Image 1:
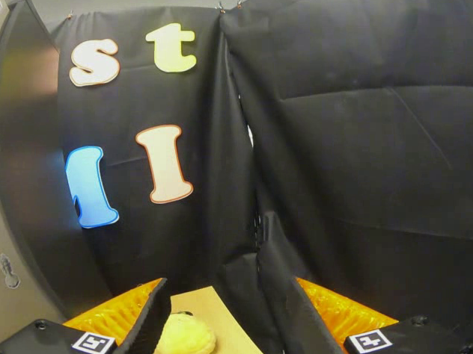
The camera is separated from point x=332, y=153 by 0.580m.
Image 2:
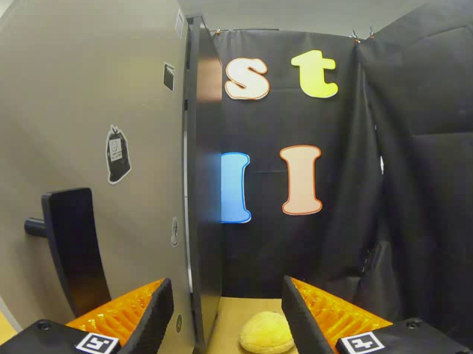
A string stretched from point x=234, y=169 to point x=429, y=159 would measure 0.681m.
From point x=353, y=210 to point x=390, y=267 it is 0.310m.
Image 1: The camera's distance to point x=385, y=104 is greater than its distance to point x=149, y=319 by 0.356m.
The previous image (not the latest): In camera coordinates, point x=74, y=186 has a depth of 0.638m.
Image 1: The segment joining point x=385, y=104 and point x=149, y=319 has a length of 0.589m.
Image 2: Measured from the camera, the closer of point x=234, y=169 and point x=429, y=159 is point x=429, y=159.
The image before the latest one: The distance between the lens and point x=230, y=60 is 0.882m.
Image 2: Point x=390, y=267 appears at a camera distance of 0.721m.
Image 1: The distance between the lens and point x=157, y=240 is 0.837m.
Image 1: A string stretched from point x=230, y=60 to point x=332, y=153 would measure 0.626m.
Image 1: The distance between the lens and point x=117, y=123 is 0.738m.
